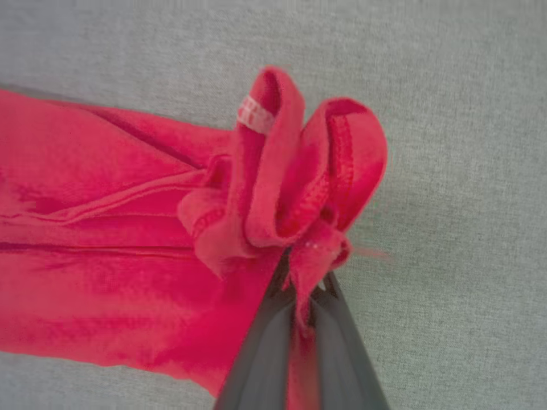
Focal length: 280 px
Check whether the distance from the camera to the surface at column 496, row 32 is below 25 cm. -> Yep.
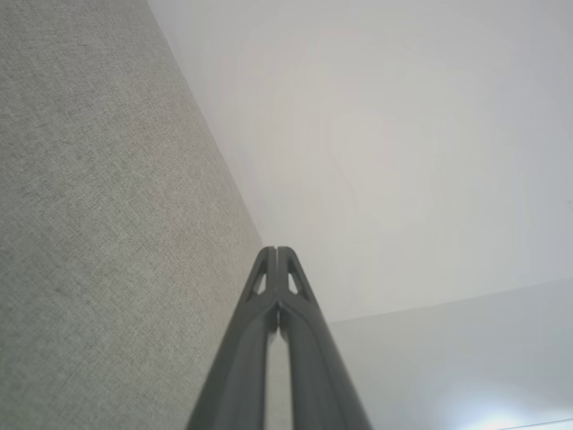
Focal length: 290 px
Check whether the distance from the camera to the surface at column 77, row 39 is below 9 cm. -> Nope.
